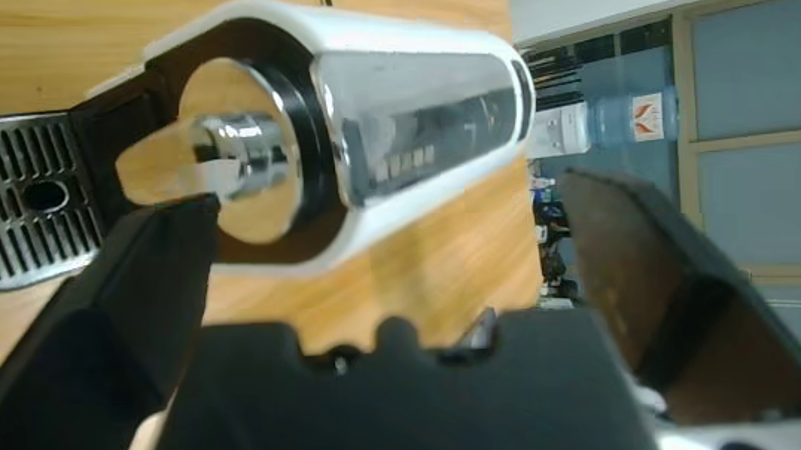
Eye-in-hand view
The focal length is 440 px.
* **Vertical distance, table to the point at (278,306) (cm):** 0
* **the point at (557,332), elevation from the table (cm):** 29
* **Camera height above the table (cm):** 30
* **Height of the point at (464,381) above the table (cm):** 28
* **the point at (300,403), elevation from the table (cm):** 26
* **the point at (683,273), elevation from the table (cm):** 30
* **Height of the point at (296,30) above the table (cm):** 20
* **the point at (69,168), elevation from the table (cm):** 3
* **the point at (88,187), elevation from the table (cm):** 3
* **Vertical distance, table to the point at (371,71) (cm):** 21
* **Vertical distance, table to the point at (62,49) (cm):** 0
